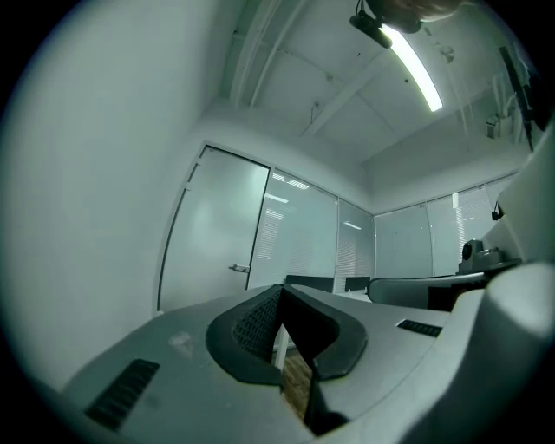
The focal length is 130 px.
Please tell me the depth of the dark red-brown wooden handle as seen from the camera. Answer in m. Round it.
The camera can't see the dark red-brown wooden handle from here.

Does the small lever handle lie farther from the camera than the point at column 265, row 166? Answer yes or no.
no

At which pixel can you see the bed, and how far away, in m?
I don't see a bed.

